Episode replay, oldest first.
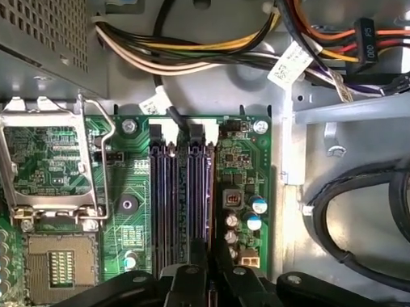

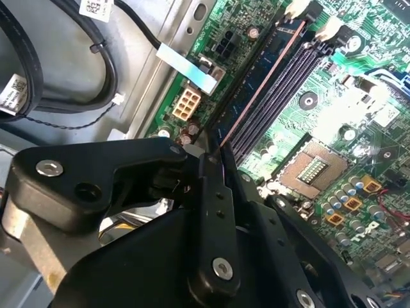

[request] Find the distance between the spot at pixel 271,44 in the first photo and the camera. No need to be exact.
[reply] 7 in
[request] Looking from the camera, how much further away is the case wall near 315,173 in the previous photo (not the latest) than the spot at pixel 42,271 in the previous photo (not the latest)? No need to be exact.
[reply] 1 in
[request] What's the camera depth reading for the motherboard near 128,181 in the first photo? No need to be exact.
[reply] 7 in
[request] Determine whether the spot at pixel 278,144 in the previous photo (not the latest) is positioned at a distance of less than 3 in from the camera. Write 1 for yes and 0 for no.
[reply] 0
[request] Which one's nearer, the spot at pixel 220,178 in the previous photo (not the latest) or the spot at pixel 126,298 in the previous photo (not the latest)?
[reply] the spot at pixel 126,298 in the previous photo (not the latest)
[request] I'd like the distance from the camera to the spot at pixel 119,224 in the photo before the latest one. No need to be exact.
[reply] 7 in
